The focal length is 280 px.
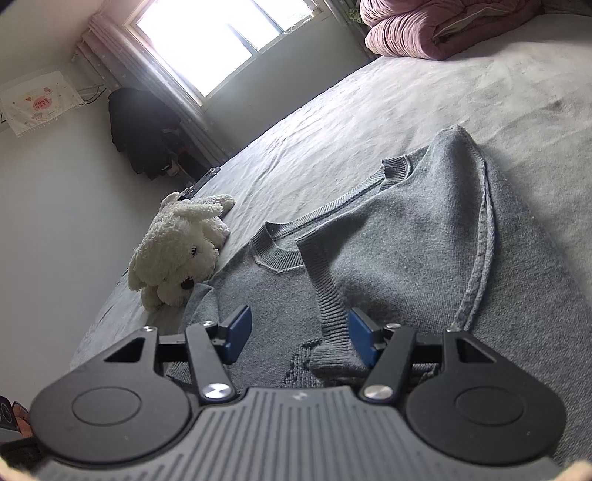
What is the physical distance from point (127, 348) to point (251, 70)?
8.072ft

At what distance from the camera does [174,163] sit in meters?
2.218

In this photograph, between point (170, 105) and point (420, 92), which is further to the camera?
point (170, 105)

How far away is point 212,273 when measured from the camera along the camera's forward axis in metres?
0.386

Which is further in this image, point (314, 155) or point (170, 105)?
point (170, 105)

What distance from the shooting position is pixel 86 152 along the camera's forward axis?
1.690 meters

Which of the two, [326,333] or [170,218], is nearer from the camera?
[326,333]

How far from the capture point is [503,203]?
0.427ft

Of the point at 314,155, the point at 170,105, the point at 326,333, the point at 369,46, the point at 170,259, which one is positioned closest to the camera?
the point at 326,333

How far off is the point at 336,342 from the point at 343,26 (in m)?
2.168

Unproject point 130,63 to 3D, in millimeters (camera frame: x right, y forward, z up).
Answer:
(-1537, 1749, 1671)

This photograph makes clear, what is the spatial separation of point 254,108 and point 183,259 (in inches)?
86.08

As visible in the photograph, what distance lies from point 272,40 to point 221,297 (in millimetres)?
2351

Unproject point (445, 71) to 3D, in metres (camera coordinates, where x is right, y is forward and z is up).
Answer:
(0.273, 0.381, 0.323)

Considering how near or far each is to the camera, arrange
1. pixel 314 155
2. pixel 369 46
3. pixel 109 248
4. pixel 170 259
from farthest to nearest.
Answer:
pixel 109 248
pixel 369 46
pixel 314 155
pixel 170 259

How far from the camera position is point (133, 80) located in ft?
6.215

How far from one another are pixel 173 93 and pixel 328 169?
229.6 cm

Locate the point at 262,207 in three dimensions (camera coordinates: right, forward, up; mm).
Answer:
(-59, 453, 64)

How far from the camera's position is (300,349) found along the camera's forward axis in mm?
174

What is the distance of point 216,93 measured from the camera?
83.26 inches

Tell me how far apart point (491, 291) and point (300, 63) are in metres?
2.322

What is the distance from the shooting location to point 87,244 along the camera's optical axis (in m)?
1.507

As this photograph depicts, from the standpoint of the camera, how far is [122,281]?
3.497ft
